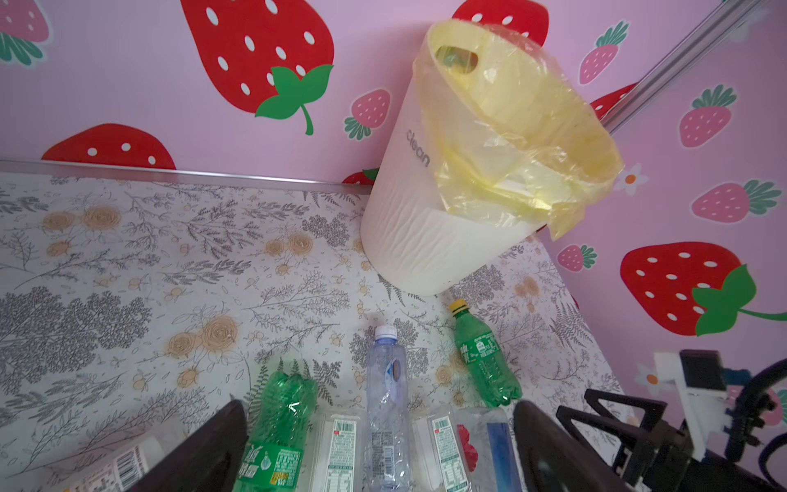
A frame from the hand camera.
Does moving the yellow cap at <460, 304> to where the green bottle at <288, 400> is mean moving it farther from the camera or closer to the camera?
Closer.
If the green bottle at <288, 400> is your reference, is the yellow cap at <460, 304> up or down in this image?
Up.
Pretend the robot grabs the green bottle at <288, 400> and brings it to the yellow cap at <460, 304>. Does the gripper carry it left or right in the frame?
Right.
